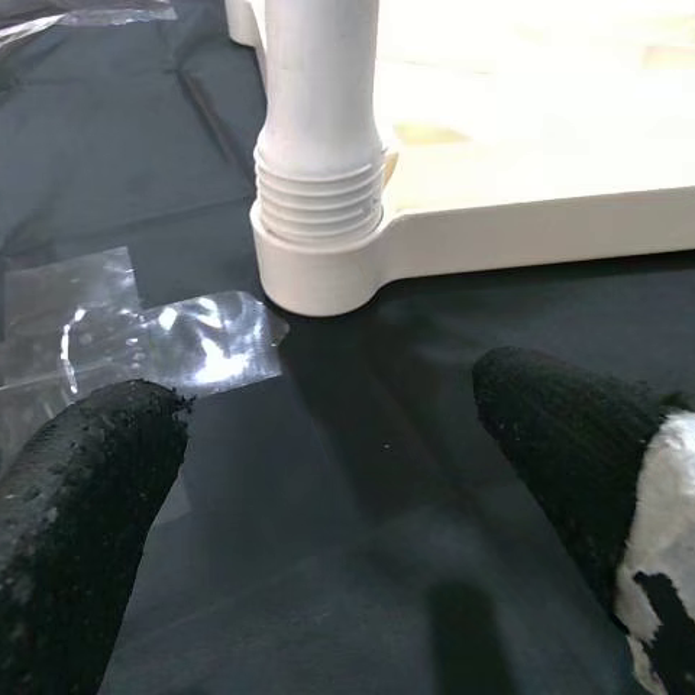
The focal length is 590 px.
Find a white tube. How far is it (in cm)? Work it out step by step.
Position in the image: (319, 148)
Edges: (267, 120), (374, 120)
Size in pixels = 374 - 267 = 107 px
Real size ~ 3.3 cm
Distance = focal length * real size / size in pixels = 590 * 3.3 / 107 = 18.2 cm
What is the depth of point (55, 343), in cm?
22.9
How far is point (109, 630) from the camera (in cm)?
7.3
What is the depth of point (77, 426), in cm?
7.5
